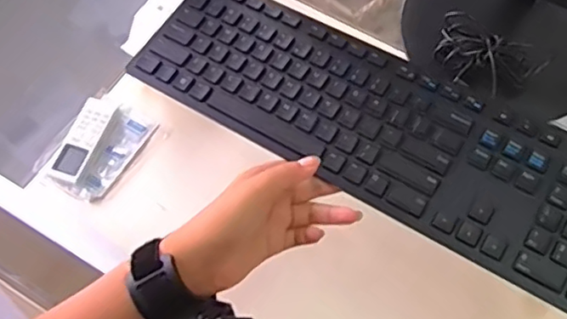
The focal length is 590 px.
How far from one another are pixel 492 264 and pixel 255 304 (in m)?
0.350

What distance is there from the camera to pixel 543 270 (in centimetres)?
39.4

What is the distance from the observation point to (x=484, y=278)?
0.747m

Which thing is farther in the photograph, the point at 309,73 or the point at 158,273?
the point at 309,73

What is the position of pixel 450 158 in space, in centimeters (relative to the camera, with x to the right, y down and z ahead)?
(12.9, -0.1, 44.1)

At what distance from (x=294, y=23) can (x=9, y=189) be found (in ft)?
1.673

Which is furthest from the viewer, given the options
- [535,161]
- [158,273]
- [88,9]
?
[88,9]

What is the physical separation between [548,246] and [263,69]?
0.267 m

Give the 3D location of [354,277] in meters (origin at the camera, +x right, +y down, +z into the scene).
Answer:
(0.090, 0.147, 0.734)

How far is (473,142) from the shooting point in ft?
1.449

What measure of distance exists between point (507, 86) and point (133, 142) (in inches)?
20.90

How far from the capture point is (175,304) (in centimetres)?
39.5

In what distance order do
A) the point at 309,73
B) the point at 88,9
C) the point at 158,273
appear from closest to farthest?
the point at 158,273 → the point at 309,73 → the point at 88,9

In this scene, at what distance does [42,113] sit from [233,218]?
56.0cm

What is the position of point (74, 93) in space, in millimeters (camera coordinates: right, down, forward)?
(-295, -94, 870)

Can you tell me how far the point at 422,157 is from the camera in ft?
1.463

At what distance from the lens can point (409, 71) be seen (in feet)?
1.563

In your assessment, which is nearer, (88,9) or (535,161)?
(535,161)

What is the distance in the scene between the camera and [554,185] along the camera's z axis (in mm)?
416

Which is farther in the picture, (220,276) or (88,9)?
(88,9)

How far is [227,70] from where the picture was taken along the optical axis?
0.512m

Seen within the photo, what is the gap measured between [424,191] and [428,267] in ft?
1.163

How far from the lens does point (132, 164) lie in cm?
84.5
